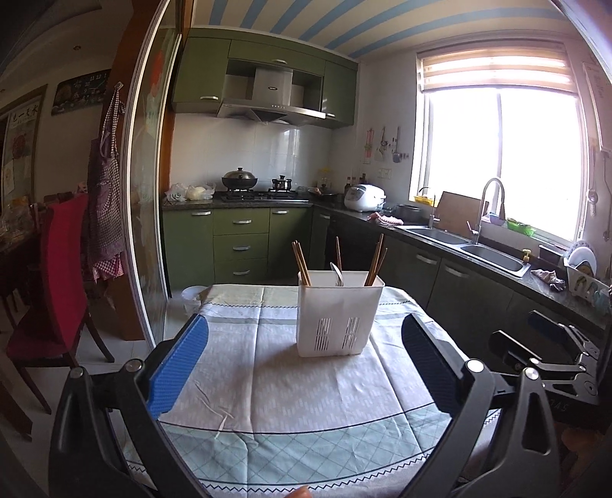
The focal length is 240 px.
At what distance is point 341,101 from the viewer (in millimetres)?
2003

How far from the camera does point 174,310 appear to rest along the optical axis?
1.58 meters

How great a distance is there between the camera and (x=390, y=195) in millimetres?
1930

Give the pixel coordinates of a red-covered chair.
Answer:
[57, 276]

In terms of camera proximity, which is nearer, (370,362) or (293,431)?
(293,431)

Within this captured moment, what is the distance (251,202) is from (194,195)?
0.49m

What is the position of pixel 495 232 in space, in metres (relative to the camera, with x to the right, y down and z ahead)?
(1.210, -0.117, 1.119)

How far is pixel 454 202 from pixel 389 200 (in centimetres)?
65.3

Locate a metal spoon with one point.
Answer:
[338,274]

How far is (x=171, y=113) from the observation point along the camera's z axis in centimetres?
158.7

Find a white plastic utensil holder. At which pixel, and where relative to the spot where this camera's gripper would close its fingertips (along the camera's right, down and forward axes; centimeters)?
(339, 314), offset (5.9, 7.2, 25.6)

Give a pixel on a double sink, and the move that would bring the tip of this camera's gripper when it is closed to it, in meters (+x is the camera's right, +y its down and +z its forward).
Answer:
(478, 245), offset (1.032, -0.068, 0.983)

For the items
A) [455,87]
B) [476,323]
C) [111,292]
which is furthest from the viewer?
[455,87]

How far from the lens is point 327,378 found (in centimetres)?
36.8

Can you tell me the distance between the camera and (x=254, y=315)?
0.54m

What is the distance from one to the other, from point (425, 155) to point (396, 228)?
89.4 cm

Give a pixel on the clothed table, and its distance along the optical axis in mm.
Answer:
(268, 383), 346 mm

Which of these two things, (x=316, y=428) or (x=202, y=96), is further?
(x=202, y=96)

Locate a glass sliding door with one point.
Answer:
(149, 192)

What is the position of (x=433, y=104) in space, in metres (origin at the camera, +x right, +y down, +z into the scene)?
(1.097, -1.250, 1.491)

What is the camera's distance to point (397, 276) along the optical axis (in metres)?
1.25

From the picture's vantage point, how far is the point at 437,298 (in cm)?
100.2

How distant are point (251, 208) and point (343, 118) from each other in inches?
51.24
